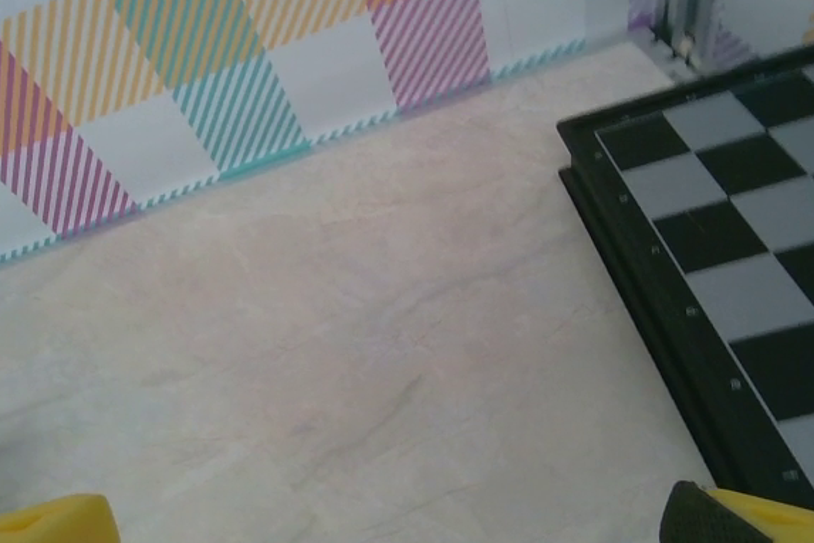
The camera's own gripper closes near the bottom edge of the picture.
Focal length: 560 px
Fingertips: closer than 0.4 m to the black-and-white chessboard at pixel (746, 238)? Yep
